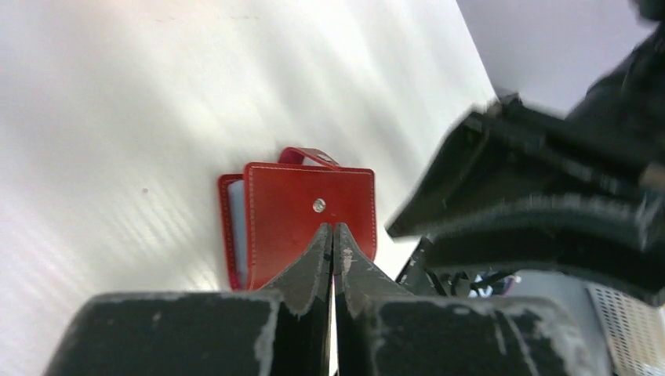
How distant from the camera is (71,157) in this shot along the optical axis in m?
0.16

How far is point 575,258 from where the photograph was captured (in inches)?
6.79

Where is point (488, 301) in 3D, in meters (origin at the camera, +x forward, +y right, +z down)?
(0.033, 0.015, 0.011)

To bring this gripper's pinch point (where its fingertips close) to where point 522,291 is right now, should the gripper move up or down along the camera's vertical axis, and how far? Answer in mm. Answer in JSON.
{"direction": "down", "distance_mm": 122}

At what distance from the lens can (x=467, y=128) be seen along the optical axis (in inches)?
7.30

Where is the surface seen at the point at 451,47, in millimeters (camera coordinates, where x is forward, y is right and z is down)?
(431, 145, -181)

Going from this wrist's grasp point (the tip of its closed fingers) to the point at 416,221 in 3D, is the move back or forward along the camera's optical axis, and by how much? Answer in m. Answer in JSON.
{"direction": "forward", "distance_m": 0.043}

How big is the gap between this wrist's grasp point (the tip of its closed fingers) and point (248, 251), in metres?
0.06

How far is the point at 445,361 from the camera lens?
29 millimetres

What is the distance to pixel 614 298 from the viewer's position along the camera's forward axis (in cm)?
60.4

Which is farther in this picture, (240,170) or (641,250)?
(240,170)

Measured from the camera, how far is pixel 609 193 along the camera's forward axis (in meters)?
0.13

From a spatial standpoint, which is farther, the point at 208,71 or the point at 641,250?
the point at 208,71

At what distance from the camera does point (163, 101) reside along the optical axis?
188 mm

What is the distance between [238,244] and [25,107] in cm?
11.6

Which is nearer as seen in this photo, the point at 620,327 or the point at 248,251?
the point at 248,251

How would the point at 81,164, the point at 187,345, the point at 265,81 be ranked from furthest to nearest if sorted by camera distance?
the point at 265,81, the point at 81,164, the point at 187,345

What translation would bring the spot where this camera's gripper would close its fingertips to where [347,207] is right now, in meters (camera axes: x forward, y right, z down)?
(0.082, 0.009, -0.006)

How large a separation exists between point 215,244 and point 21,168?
9.2 cm

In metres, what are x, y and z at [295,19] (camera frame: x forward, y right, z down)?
(0.263, -0.033, -0.132)

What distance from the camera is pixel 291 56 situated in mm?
255

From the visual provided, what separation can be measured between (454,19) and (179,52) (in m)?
0.39

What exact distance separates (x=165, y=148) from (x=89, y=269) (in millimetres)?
70

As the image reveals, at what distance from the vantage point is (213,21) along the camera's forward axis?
217mm

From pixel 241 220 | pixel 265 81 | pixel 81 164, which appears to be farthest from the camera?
pixel 265 81

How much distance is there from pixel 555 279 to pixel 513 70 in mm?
348
